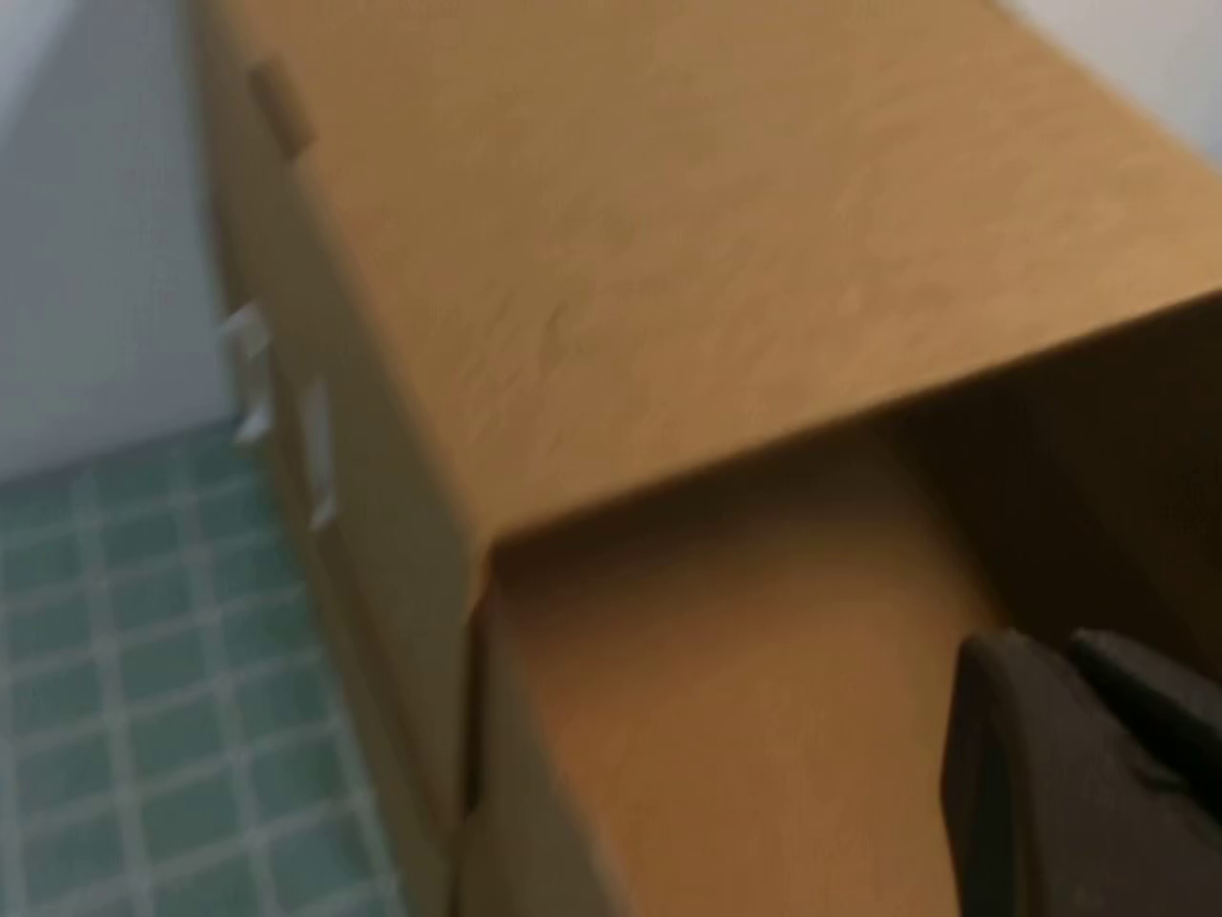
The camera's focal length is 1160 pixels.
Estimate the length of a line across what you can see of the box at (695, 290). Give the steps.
Real span ≈ 28.8 cm
Edges: (335, 418), (1156, 129)
Span in pixels = √((1156 − 335)² + (418 − 129)²) = 870 px
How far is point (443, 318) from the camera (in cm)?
31.1
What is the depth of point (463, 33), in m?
0.401
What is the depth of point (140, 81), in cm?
52.9
